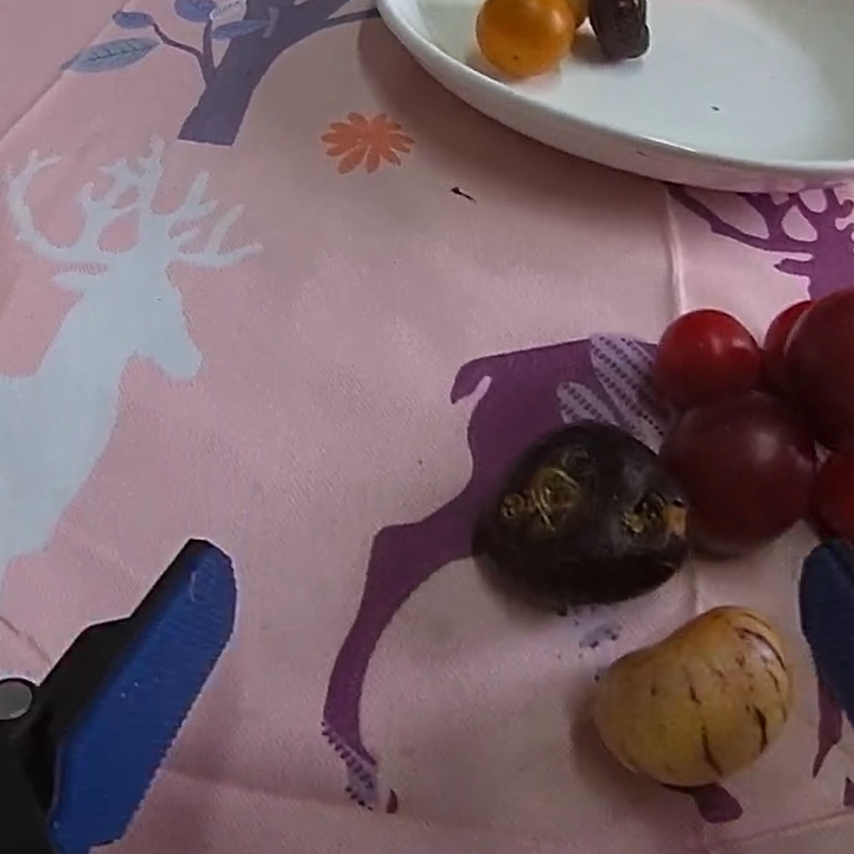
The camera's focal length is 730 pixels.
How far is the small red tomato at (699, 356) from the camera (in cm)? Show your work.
Physical size ~ 2.8 cm
Opposite edges: (652, 370), (755, 340)
Size in pixels = sqrt((755 - 652)**2 + (370 - 340)**2) = 107 px
Depth = focal length * physical size / size in pixels = 730 * 2.8 / 107 = 19.1 cm
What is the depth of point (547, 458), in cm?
16.0
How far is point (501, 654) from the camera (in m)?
0.154
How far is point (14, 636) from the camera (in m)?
0.133
